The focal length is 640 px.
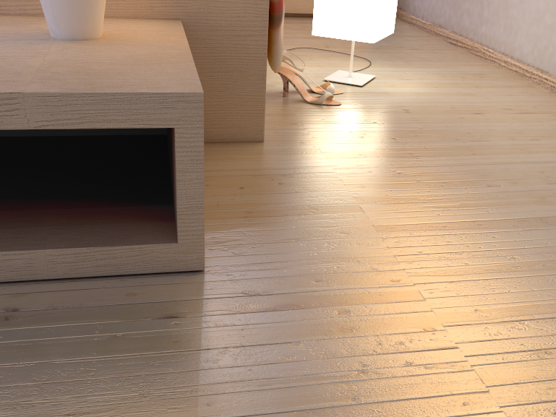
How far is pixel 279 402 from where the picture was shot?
798 mm

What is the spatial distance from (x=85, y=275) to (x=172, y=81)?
34 cm

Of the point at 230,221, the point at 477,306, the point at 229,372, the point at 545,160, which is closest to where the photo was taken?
the point at 229,372

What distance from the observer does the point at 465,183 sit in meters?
1.49

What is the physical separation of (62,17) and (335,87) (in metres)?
1.19

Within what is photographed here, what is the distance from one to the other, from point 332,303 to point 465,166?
0.74m

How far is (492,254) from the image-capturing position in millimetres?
1176

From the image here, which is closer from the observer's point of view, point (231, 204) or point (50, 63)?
point (50, 63)

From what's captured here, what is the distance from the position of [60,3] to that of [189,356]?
28.4 inches

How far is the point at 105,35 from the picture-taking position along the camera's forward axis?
130 centimetres

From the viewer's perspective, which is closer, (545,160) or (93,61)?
(93,61)

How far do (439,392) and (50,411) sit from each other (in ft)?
1.60

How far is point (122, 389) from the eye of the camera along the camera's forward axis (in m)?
0.81

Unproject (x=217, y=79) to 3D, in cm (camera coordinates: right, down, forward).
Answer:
(-15, -32, 159)

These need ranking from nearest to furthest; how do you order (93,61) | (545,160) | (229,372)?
(229,372) < (93,61) < (545,160)

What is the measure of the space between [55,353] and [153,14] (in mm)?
904

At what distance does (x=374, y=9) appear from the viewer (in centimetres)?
210

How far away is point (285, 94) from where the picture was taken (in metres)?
2.10

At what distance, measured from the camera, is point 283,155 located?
1.60 m

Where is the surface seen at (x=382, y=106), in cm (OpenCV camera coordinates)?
(34, -33, 205)

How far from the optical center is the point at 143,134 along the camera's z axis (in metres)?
1.52

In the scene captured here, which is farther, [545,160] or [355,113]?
[355,113]

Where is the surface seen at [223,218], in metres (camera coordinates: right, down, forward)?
(-0.11, 0.02, 1.26)
